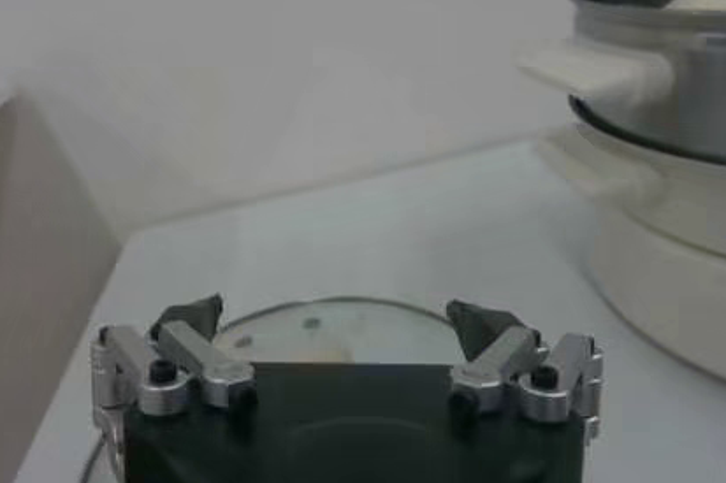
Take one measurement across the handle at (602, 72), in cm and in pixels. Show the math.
True size ~ 7.9 cm
Edges: (527, 58), (670, 86)
Size in the image = sqrt((670 - 527)**2 + (86 - 58)**2) = 146 px
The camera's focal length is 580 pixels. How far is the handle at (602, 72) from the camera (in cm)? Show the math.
Distance = focal length * true size / size in the image = 580 * 7.9 / 146 = 31.4 cm
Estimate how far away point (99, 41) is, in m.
0.622
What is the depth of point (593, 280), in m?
0.439
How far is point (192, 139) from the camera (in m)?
0.670
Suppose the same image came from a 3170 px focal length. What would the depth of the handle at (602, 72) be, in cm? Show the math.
Distance = focal length * true size / size in the image = 3170 * 7.9 / 146 = 171.5 cm
